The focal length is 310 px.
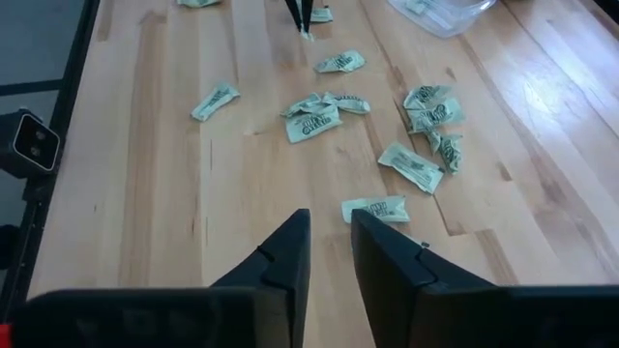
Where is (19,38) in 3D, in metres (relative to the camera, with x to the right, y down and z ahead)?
(-1.525, -0.710, 1.656)

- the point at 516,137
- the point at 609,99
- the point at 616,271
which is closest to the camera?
the point at 616,271

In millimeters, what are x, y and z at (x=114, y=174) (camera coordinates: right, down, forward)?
(-192, 3, 311)

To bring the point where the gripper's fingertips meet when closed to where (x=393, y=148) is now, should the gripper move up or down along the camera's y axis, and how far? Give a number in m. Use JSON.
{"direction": "up", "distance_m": 0.043}

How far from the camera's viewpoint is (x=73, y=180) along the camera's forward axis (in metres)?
0.307

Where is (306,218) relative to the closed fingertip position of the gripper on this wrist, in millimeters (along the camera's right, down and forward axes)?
(-11, -4, -13)

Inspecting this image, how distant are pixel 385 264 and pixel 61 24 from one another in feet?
7.547

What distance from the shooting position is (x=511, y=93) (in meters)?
0.373

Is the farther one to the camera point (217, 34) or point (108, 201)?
point (217, 34)

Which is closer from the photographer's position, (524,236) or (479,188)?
(524,236)

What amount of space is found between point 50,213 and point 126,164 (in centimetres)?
7.7

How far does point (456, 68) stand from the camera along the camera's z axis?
0.393 m

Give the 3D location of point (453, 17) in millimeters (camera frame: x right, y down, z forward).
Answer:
(205, -217, 439)

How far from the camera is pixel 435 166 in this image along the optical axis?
316 mm

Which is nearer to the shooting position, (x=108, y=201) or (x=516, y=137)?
(x=108, y=201)

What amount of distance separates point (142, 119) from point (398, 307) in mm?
354

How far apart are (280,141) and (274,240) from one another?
259 millimetres

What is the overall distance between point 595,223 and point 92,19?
638 mm

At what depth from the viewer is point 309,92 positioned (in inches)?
14.53

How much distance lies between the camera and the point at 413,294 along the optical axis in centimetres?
6.2

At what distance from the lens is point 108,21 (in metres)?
0.427

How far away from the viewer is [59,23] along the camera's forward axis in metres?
1.719

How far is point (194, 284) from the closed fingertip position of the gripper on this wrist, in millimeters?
199

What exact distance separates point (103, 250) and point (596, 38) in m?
0.644

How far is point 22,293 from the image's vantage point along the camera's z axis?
0.255m

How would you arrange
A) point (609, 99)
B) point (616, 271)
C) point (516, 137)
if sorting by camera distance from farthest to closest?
point (609, 99)
point (516, 137)
point (616, 271)

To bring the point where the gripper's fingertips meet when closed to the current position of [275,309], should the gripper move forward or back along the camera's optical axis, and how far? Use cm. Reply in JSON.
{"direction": "back", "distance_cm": 6.5}
